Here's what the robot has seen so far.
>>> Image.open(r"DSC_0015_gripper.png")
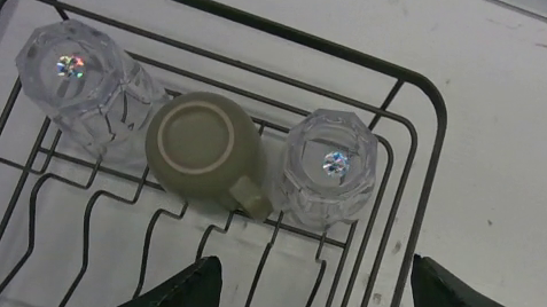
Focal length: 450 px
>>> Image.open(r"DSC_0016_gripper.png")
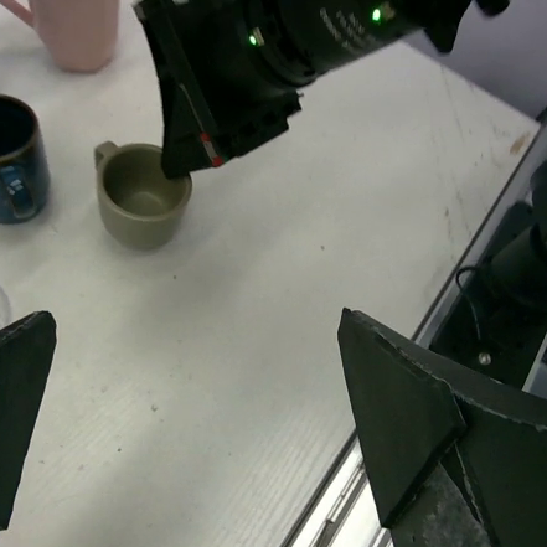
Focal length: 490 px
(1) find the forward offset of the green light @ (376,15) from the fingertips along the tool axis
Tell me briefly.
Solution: Something like 11.2 cm.
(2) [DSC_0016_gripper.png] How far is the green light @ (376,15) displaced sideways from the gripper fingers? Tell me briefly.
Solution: Just about 6.8 cm right.
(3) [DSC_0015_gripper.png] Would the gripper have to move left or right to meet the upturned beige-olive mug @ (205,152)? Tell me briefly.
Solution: Left.
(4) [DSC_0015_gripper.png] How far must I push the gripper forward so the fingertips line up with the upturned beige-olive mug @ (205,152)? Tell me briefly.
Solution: 10.0 cm from the fingertips.
